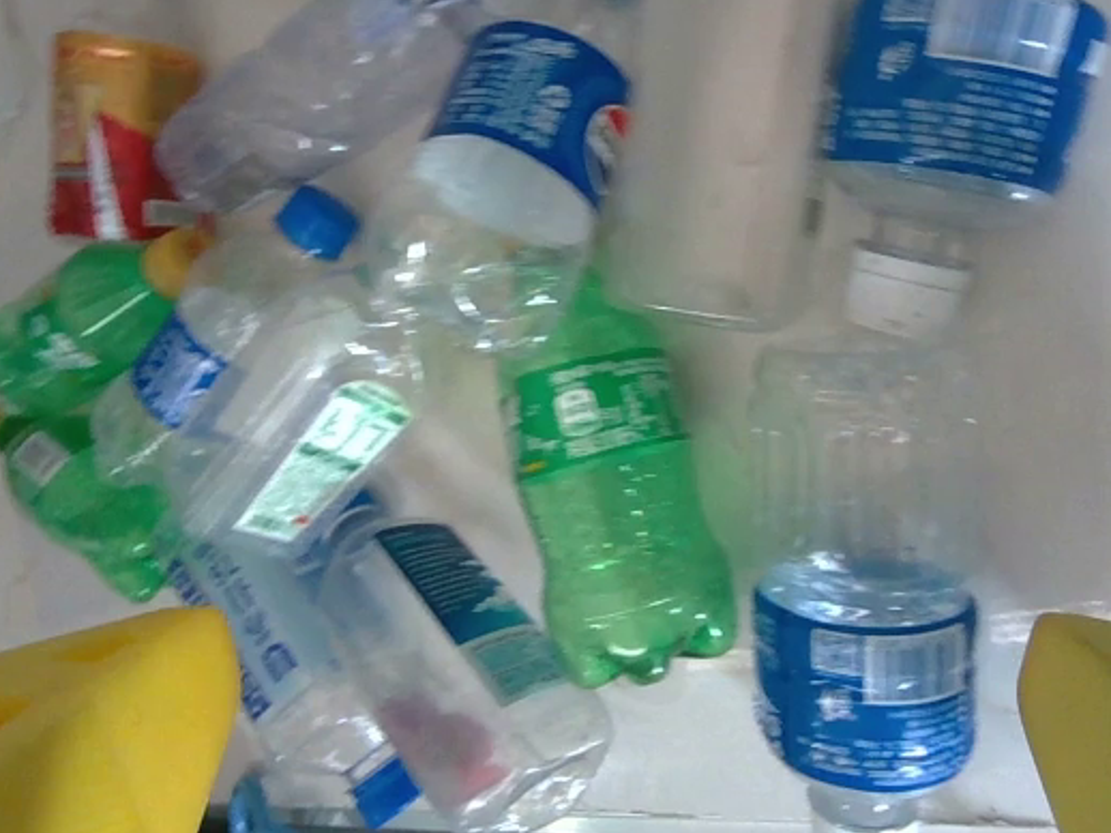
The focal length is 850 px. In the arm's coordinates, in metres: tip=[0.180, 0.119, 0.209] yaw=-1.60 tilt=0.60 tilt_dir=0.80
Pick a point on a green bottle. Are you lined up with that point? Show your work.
Green bottle: pixel (638, 576)
Spot straight below the gripper: (891, 432)
Gap right in the picture ≈ -0.070 m
Gap up in the picture ≈ -0.047 m
Picture right, in the arm's axes = (cos(yaw), sin(yaw)) = (cos(-1.60), sin(-1.60)) = (-0.029, -1.000)
Picture up, in the arm's axes = (-sin(yaw), cos(yaw)) = (1.000, -0.029)
Move = gap right * picture right + gap up * picture up = -0.070 * (-0.029, -1.000) + (-0.047) * (1.000, -0.029) = (-0.045, 0.071) m
Target = tip + move = (0.180, 0.119) + (-0.045, 0.071) = (0.135, 0.190) m
Distance to move = sqrt((-0.045)^2 + 0.071^2) = 0.084 m
Lined up (within 0.02 m)? 0.084 >= 0.02, so no
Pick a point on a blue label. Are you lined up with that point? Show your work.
Blue label: pixel (968, 71)
Spot straight below the gripper: (891, 432)
Gap right in the picture ≈ 0.021 m
Gap up in the picture ≈ 0.092 m
Picture right, in the arm's axes = (cos(yaw), sin(yaw)) = (cos(-1.60), sin(-1.60)) = (-0.029, -1.000)
Picture up, in the arm's axes = (-sin(yaw), cos(yaw)) = (1.000, -0.029)
Move = gap right * picture right + gap up * picture up = 0.021 * (-0.029, -1.000) + 0.092 * (1.000, -0.029) = (0.091, -0.024) m
Target = tip + move = (0.180, 0.119) + (0.091, -0.024) = (0.271, 0.095) m
Distance to move = sqrt(0.091^2 + (-0.024)^2) = 0.094 m
Lined up (within 0.02 m)? 0.094 >= 0.02, so no
